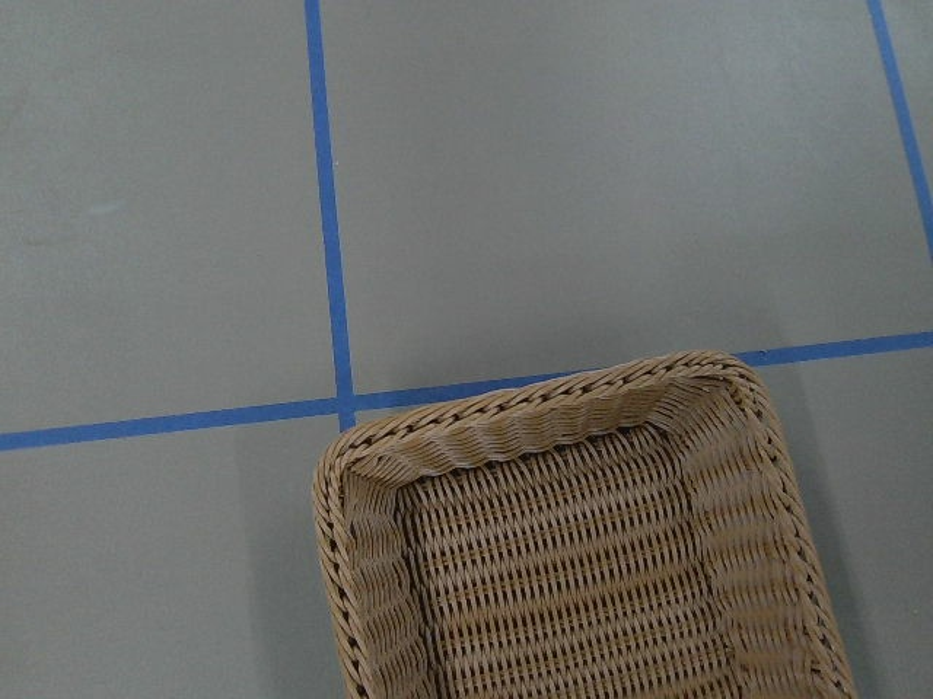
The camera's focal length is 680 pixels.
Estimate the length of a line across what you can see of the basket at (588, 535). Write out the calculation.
True size ≈ 24.6 cm
Edges: (331, 607), (804, 517)
Size in the image = √((804 − 331)² + (607 − 517)²) = 481 px
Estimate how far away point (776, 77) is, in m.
0.482
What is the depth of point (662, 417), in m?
0.405
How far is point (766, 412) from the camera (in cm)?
36.0
